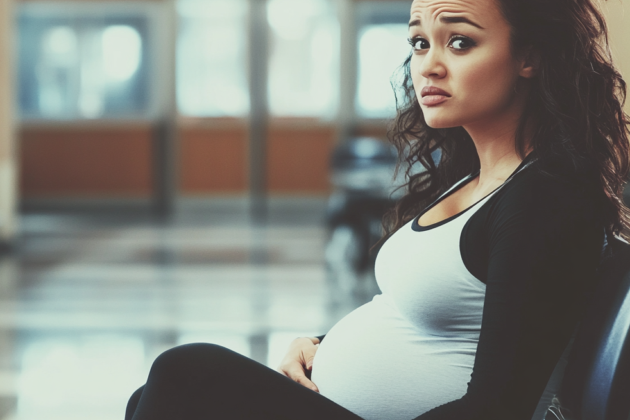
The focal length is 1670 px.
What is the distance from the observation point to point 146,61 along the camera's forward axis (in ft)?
74.8

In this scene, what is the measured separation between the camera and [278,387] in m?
2.28

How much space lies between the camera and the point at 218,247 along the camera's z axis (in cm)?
1561

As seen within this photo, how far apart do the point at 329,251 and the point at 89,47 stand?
374 inches

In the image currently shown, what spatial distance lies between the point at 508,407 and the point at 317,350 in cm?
75

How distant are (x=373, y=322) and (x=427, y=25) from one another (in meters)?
0.44

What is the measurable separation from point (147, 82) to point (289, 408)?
2082 cm

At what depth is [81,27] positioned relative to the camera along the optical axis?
74.2 feet

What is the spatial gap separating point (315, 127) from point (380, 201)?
1228cm

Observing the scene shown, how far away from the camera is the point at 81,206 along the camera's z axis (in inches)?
901

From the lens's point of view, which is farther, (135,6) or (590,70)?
(135,6)

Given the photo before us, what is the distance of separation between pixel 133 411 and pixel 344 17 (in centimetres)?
2006

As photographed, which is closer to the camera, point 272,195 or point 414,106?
point 414,106

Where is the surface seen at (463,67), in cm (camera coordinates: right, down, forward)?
(20, -19, 227)

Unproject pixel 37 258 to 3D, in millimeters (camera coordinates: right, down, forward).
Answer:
(-2376, 412, 14275)

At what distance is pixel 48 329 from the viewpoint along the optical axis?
28.8 feet

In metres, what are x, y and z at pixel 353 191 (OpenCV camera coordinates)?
(0.27, -0.13, 11.84)

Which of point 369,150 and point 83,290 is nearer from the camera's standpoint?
point 83,290

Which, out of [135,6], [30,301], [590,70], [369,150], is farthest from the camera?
[135,6]

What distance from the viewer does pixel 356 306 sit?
990 centimetres

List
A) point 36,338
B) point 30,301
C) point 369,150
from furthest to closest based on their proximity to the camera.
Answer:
point 369,150, point 30,301, point 36,338

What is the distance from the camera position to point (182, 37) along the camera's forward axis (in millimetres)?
22710

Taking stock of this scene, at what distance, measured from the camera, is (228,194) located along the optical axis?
23.0 m
